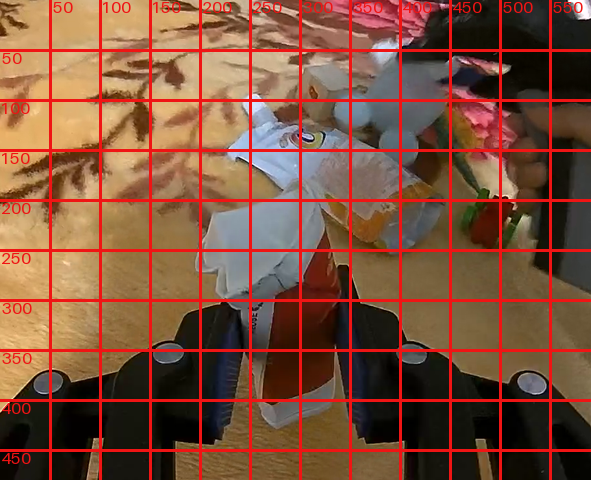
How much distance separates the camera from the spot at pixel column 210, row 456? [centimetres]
12.6
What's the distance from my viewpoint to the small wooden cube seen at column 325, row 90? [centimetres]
30.2
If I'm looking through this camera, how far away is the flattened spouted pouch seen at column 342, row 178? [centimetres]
24.3
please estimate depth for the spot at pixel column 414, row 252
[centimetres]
23.5
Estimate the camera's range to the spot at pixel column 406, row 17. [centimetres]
58.8
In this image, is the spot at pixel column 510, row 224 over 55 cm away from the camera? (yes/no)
No
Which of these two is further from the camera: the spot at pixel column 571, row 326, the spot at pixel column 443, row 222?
spot at pixel column 443, row 222
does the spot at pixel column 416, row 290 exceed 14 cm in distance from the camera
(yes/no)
Yes
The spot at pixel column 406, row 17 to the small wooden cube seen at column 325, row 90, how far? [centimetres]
41.9
